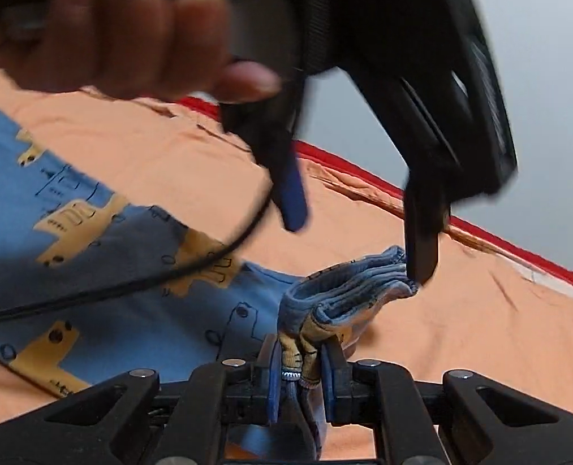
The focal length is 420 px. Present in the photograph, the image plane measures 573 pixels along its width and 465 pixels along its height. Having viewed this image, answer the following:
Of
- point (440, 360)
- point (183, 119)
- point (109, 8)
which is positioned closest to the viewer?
point (109, 8)

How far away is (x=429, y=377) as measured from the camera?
0.815 feet

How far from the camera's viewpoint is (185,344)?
0.683 ft

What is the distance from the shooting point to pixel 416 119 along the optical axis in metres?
0.140

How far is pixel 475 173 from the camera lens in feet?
0.418

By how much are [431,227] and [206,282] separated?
145 millimetres

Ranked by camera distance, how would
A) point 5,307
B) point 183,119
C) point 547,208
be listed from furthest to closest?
point 547,208
point 183,119
point 5,307

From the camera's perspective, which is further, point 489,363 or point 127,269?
point 489,363

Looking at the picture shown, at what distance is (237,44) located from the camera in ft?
0.398

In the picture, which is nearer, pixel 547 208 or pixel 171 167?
pixel 171 167

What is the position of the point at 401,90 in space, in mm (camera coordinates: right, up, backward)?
(40, 50, -138)

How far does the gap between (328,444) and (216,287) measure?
113 millimetres

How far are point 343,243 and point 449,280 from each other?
0.383 feet

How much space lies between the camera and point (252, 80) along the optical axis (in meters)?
0.128

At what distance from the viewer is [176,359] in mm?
198

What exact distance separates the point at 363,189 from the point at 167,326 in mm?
365

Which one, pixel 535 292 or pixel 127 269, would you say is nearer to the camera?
pixel 127 269

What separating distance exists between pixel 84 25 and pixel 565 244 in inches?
59.36

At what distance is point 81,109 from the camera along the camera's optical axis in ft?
1.525

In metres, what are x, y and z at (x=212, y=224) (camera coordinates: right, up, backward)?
(-0.059, 0.006, -0.335)

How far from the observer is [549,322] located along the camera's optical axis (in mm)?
399

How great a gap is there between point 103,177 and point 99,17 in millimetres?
273

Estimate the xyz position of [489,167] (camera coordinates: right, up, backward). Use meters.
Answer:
(0.064, 0.021, -0.122)
